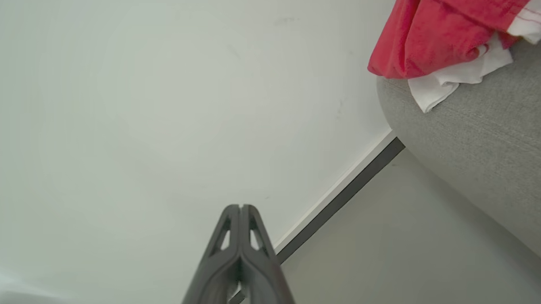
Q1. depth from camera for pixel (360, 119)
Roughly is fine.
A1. 71 centimetres

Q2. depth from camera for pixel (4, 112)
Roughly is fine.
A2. 58 centimetres

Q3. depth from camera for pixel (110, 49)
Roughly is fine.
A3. 57 centimetres

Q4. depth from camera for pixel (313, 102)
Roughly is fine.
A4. 67 centimetres

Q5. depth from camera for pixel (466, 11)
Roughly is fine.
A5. 22 centimetres

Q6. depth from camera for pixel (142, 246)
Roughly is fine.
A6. 78 centimetres

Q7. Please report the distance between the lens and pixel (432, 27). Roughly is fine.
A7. 24 centimetres

